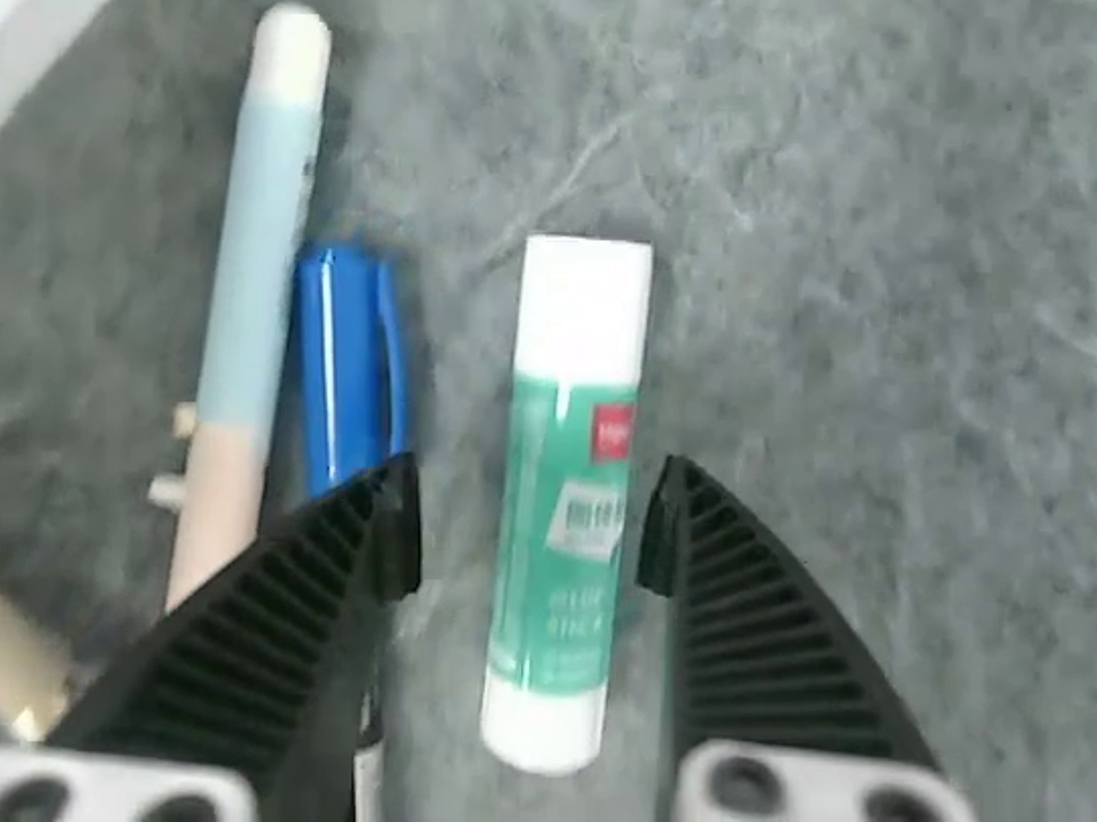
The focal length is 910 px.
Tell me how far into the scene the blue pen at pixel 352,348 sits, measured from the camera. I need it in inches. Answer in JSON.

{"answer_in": 5.6}

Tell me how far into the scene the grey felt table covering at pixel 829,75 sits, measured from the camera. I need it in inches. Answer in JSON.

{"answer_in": 6.0}

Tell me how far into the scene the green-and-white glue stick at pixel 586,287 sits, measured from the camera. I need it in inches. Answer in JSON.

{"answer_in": 5.5}

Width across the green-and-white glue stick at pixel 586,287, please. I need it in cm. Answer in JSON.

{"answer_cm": 1.9}

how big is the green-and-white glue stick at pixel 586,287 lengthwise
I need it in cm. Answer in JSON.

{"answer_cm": 8.6}

